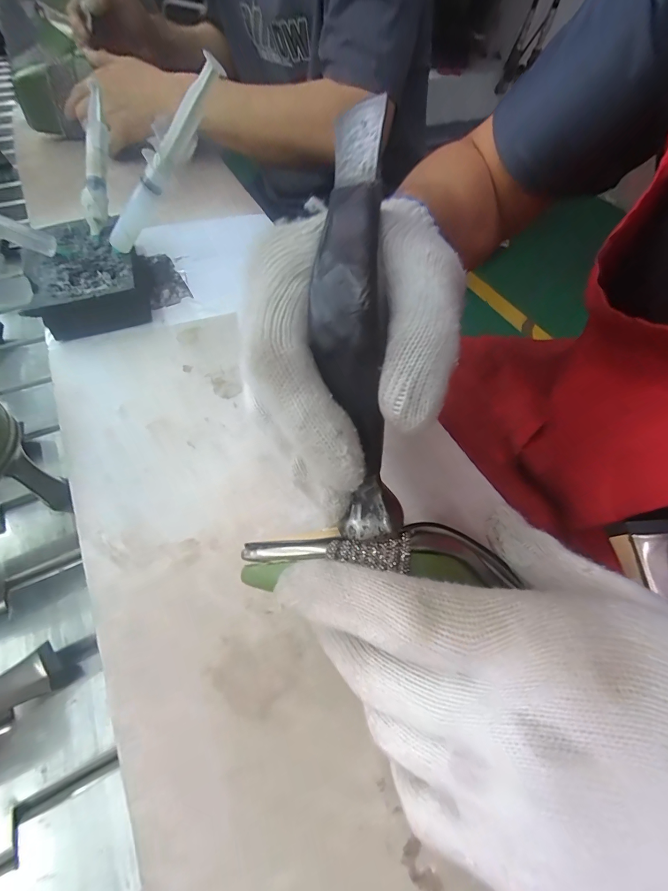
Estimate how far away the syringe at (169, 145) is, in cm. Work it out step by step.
Opposite edges: (220, 65), (118, 253)
Actual size ~ 15.8 cm
Size in the image = sqrt((220 - 118)**2 + (253 - 65)**2) = 214 px
Focal length ~ 360 px
Distance = focal length * actual size / size in the image = 360 * 15.8 / 214 = 26.6 cm
